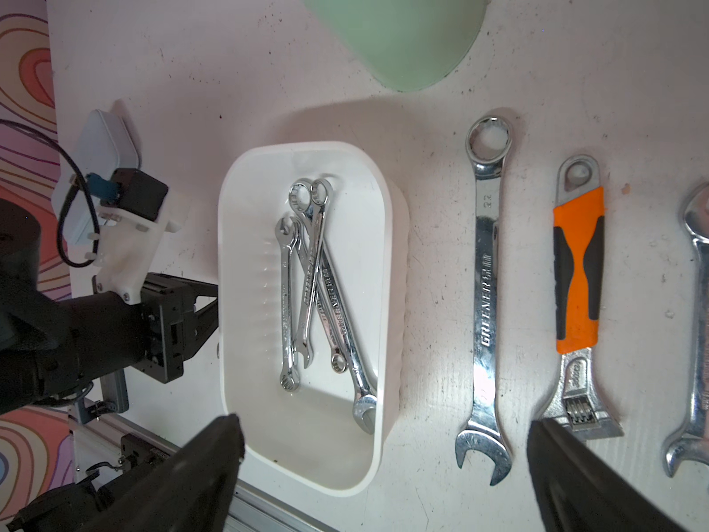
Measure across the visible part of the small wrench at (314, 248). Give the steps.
Real span ~ 16.8 cm
Edges: (303, 356), (322, 179)
Span in pixels = sqrt((322 - 303)**2 + (356 - 179)**2) = 178 px
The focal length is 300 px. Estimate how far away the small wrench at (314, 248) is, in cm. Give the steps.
Distance from the camera = focal length * real span / span in pixels = 300 * 16.8 / 178 = 28.3 cm
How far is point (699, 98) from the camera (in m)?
0.175
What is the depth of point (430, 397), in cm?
25.9
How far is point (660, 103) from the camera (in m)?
0.183
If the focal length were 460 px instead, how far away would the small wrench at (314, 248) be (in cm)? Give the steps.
Distance from the camera = focal length * real span / span in pixels = 460 * 16.8 / 178 = 43.4 cm
